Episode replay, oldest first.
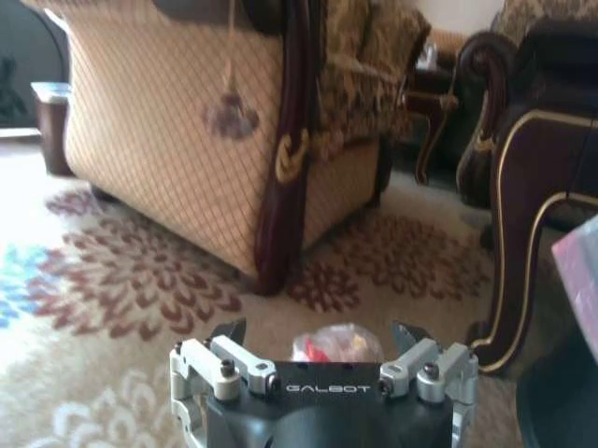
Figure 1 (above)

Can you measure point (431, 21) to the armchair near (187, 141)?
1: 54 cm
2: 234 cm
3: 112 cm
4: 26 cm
2
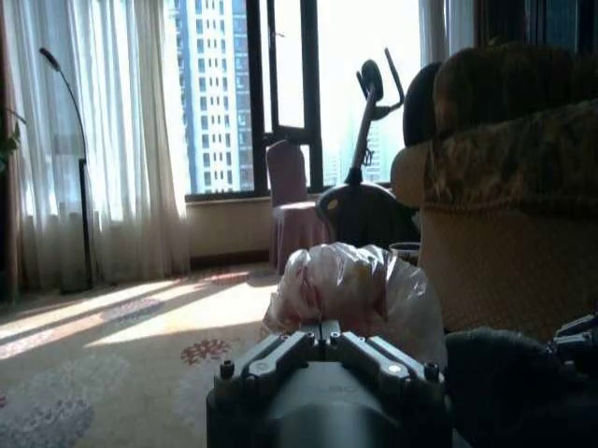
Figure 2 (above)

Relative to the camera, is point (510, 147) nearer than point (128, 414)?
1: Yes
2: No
1
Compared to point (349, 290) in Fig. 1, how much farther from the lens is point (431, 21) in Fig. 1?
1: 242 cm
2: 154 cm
2
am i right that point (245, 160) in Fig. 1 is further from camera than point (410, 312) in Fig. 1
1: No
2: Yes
1
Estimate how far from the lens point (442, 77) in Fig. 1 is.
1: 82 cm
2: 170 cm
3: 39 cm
2
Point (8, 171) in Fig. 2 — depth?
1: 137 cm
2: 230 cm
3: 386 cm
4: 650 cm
2
